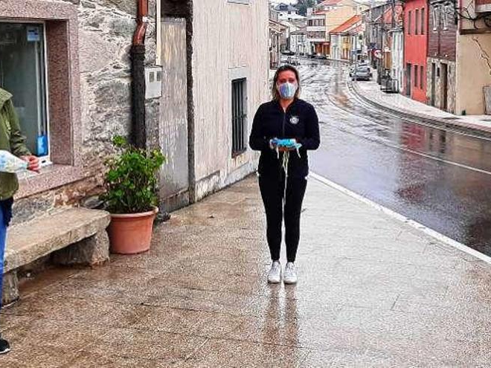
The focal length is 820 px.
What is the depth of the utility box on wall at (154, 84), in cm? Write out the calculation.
Opposite edges: (153, 66), (154, 98)
Real span ~ 36.1 cm
Apparent span = sqrt((154 - 153)**2 + (98 - 66)**2) = 32 px
Depth = focal length * real span / apparent span = 820 * 36.1 / 32 = 925.1 cm
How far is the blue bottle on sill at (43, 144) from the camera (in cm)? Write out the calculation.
Opposite edges: (42, 134), (42, 156)
Real span ~ 20.0 cm
Apparent span = 156 - 134 = 22 px
Depth = focal length * real span / apparent span = 820 * 20.0 / 22 = 745.5 cm
